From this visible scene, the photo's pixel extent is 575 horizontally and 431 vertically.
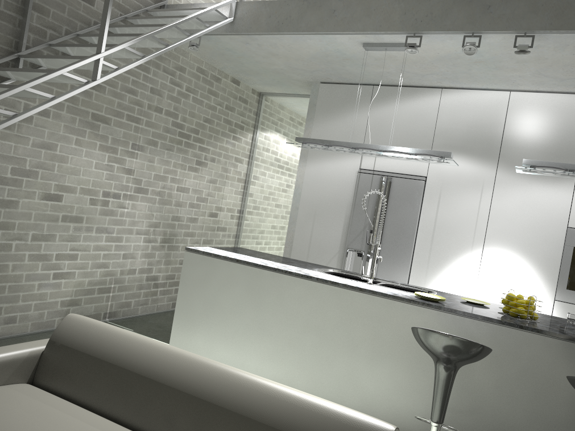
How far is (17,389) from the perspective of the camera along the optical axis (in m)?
2.39

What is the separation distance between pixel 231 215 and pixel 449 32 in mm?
3927

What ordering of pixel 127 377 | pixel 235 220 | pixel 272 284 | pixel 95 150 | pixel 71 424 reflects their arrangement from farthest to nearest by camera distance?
pixel 235 220, pixel 95 150, pixel 272 284, pixel 127 377, pixel 71 424

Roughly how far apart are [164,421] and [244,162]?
5107mm

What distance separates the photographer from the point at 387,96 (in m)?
5.60

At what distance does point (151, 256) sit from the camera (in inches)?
221

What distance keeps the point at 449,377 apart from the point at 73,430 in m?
1.99

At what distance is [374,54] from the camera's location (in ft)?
15.4

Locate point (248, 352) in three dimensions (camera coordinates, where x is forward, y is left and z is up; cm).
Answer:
(402, 31, -109)

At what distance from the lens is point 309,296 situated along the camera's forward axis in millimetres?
3812

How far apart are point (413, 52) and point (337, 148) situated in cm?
99

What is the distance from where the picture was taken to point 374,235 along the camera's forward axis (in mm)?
5508

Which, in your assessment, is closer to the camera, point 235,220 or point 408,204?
point 408,204

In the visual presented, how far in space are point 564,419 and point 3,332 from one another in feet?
13.7

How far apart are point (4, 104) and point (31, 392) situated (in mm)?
2450

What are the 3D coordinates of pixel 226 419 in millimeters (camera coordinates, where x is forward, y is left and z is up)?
(2082, 253, -841)

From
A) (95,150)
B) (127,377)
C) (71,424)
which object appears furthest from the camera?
(95,150)

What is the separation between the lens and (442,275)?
522 centimetres

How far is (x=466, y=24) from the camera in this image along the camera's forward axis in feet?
12.5

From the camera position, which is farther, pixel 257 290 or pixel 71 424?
pixel 257 290

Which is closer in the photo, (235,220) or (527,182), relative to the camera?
(527,182)

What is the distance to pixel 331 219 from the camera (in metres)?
5.81

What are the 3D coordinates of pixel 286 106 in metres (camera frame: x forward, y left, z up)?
(6.90, 0.01, 1.50)
